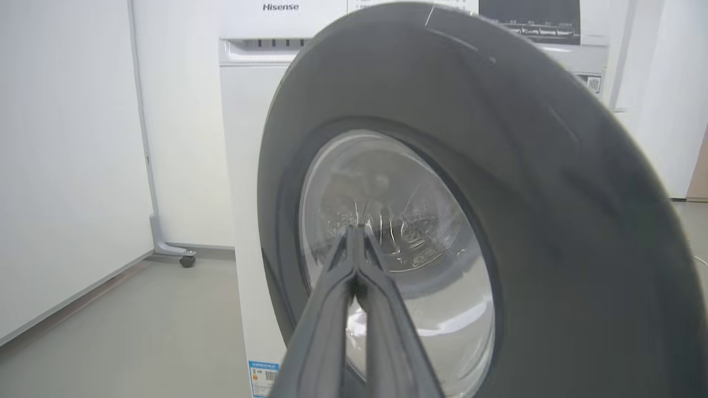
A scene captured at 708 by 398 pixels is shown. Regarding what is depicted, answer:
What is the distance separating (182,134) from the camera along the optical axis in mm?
1070

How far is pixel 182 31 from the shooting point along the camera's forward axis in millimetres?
970

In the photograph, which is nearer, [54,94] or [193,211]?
[54,94]

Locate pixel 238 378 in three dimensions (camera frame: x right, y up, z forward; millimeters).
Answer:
(-281, -464, 661)

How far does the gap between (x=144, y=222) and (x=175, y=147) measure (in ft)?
1.118

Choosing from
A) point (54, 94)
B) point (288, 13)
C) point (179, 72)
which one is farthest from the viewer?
point (179, 72)

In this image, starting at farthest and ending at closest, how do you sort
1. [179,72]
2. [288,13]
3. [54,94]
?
1. [179,72]
2. [54,94]
3. [288,13]

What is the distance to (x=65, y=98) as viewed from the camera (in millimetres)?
768

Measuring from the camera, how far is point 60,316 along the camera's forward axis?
819mm

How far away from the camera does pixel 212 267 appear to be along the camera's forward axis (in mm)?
1167

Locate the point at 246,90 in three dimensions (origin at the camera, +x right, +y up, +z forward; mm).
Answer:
(-162, 156, 415)

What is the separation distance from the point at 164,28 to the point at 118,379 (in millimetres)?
1128

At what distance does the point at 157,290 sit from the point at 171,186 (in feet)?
1.366

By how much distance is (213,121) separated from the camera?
1.046 metres

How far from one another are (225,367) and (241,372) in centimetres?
4.9

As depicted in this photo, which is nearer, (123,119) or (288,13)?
(288,13)

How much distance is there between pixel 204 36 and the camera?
0.969 m

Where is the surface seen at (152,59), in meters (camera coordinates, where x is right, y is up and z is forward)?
(-0.756, 0.503, 1.002)

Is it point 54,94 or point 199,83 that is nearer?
point 54,94

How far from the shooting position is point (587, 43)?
382 millimetres

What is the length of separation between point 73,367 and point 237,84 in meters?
0.876

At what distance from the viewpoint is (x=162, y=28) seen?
0.972 meters

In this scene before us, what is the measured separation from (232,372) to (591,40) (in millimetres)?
991
